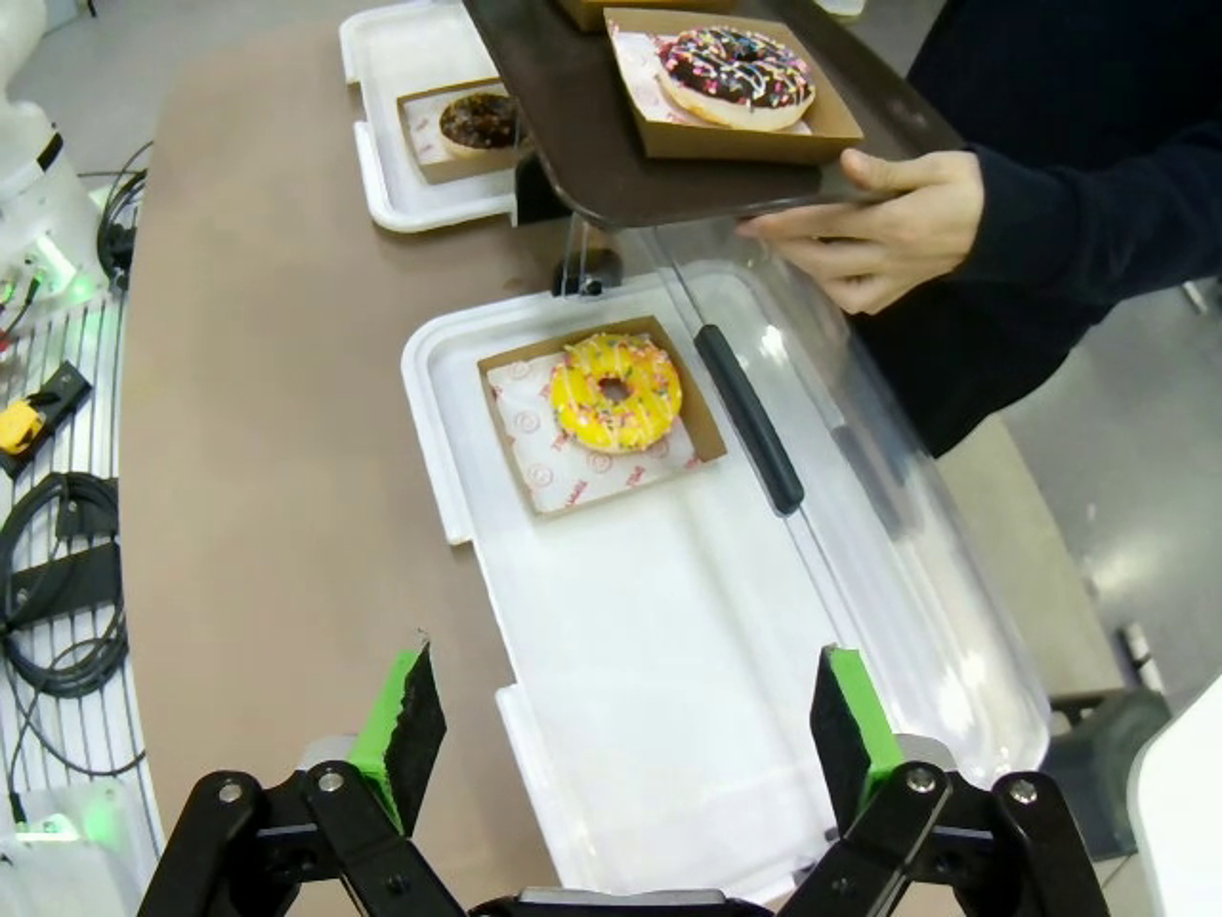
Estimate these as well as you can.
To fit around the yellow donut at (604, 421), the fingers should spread 9.3 centimetres.
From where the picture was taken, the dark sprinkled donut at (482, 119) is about 62.0 centimetres away.
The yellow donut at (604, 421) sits 48.0 centimetres from the camera.
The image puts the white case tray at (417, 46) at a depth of 71.2 centimetres.
